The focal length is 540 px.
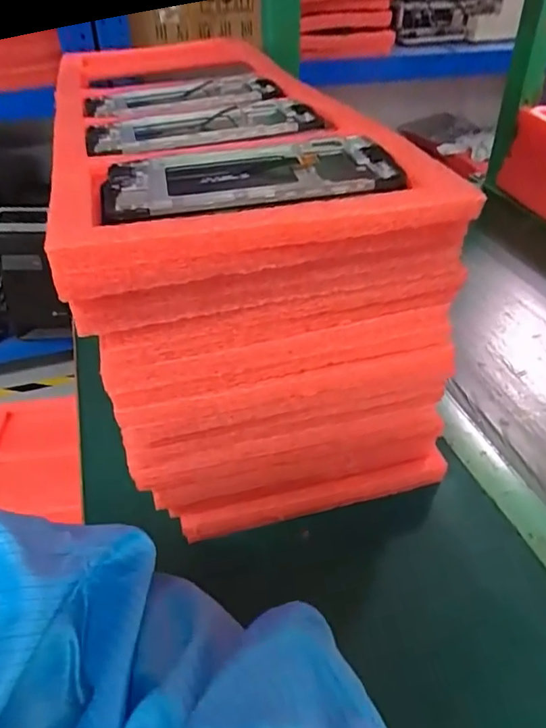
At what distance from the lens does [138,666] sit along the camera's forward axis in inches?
9.65

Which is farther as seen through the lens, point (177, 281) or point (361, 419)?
point (361, 419)

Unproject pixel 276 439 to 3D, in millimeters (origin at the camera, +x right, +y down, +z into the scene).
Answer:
(2, 48, 346)

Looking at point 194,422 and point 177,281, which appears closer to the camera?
point 177,281

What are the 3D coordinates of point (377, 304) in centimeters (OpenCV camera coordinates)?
(6.0, -3.4, 30.8)

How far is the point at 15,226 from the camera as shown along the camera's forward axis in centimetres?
149.4

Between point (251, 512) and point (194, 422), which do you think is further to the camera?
point (251, 512)

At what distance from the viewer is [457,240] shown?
288mm

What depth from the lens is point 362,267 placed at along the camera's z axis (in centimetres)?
28.2

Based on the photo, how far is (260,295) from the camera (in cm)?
27.6

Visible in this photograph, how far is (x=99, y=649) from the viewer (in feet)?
0.854

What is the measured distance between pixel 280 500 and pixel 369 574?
0.082 meters

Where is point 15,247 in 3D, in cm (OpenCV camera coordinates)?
(-71.4, -32.3, 149.2)

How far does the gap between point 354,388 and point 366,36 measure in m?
1.823

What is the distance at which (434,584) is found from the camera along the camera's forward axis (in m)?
0.378

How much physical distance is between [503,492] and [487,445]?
0.166 ft

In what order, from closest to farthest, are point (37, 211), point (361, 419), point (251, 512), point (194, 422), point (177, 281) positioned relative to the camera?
point (177, 281)
point (194, 422)
point (361, 419)
point (251, 512)
point (37, 211)

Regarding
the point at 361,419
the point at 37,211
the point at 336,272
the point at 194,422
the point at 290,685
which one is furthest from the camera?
the point at 37,211

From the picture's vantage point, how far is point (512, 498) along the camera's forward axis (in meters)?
0.428

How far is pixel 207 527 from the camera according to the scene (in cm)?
39.2

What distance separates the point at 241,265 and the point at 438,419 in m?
0.196

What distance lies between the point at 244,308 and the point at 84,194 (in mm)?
103

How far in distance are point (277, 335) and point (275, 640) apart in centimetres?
15.1
